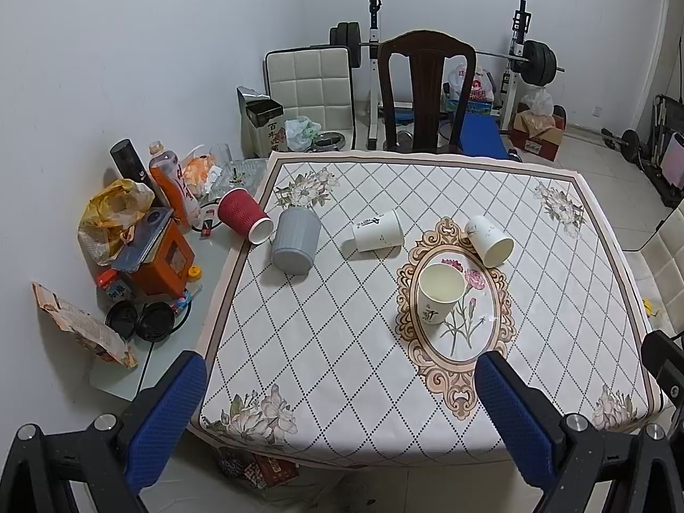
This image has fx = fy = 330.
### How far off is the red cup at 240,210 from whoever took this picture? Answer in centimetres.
64.0

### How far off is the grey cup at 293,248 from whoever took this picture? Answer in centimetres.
56.1

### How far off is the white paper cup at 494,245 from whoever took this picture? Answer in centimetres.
54.2

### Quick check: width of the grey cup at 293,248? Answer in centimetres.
7.8

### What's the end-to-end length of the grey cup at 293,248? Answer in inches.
5.0

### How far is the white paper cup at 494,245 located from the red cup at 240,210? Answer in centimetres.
49.6

